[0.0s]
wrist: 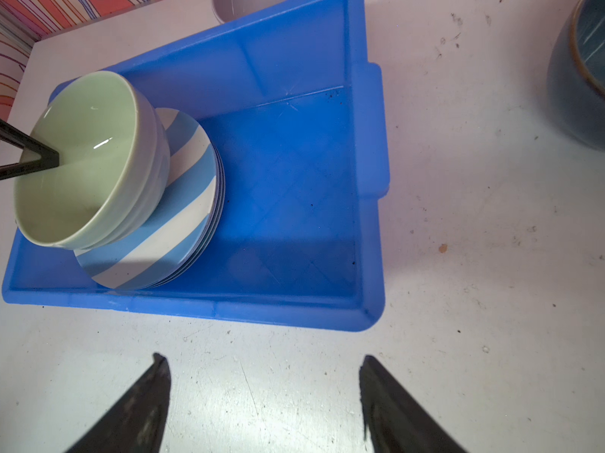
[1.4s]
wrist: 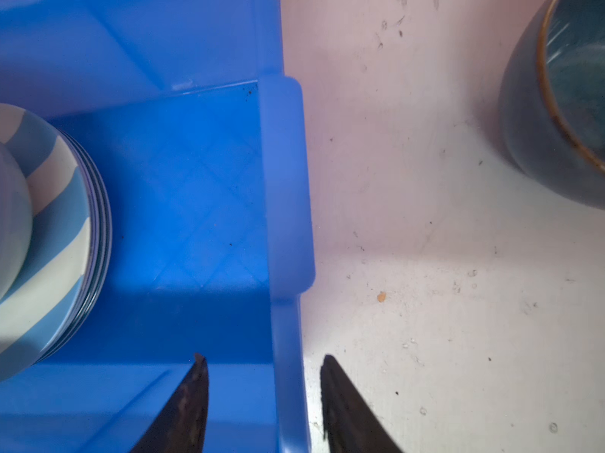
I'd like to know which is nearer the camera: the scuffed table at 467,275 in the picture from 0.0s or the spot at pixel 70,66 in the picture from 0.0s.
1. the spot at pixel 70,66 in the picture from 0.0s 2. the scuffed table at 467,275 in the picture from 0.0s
2. the scuffed table at 467,275 in the picture from 0.0s
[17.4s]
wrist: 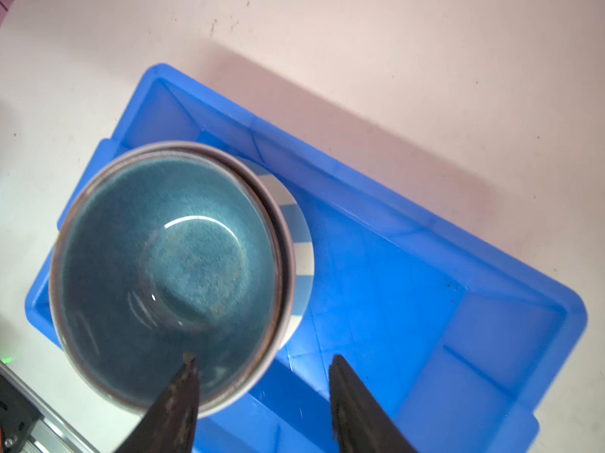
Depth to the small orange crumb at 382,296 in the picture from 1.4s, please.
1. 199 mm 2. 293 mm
1. 199 mm
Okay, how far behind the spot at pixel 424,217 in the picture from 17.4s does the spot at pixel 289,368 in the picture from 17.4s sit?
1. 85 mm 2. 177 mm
1. 85 mm
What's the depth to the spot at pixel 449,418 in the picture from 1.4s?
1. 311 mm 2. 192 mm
2. 192 mm
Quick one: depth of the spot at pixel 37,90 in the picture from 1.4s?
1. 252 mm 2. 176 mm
2. 176 mm
